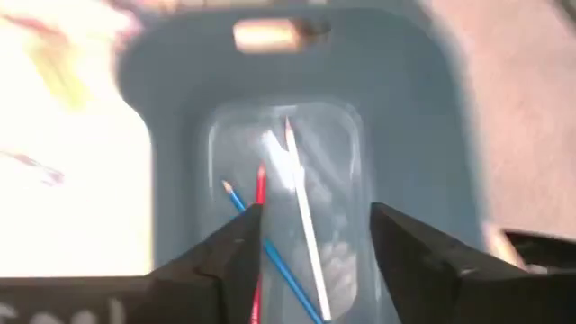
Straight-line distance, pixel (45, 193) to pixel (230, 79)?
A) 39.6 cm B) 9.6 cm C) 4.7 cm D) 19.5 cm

D

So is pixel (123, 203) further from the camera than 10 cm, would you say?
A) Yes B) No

A

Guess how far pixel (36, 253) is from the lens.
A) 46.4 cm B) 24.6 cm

B

